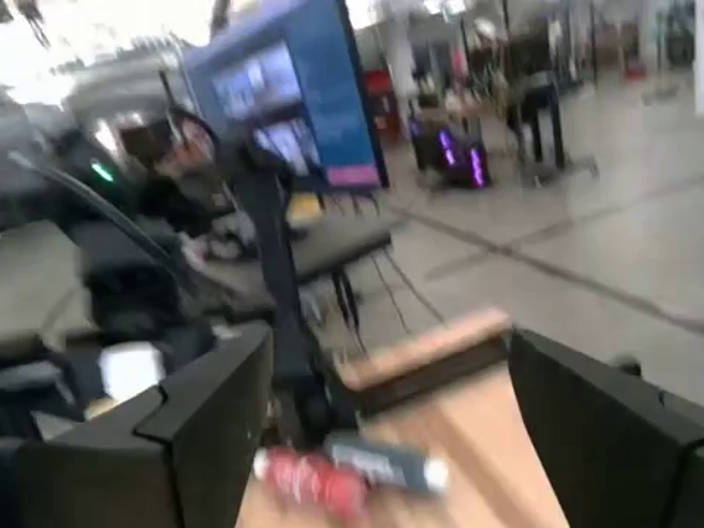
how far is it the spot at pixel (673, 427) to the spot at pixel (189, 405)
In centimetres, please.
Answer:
6.6
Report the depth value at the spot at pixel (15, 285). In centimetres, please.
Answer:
496.7
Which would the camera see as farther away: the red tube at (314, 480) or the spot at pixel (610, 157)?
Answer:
spot at pixel (610, 157)
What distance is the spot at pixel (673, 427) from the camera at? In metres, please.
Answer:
0.063
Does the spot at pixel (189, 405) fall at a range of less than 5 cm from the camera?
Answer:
no
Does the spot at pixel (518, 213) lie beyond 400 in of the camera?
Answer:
no
